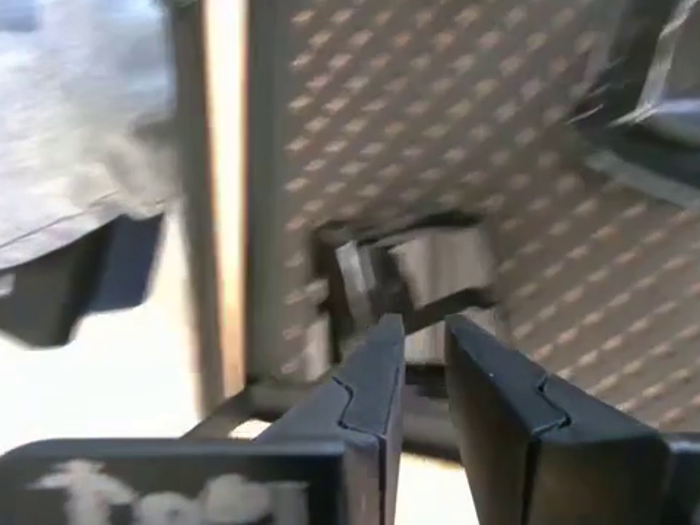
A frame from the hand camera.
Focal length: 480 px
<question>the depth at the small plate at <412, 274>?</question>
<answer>17.0 cm</answer>
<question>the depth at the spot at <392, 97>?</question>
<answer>17.8 cm</answer>
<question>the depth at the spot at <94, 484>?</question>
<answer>3.5 cm</answer>
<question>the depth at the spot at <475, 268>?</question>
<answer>16.9 cm</answer>
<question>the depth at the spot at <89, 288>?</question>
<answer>64.0 cm</answer>
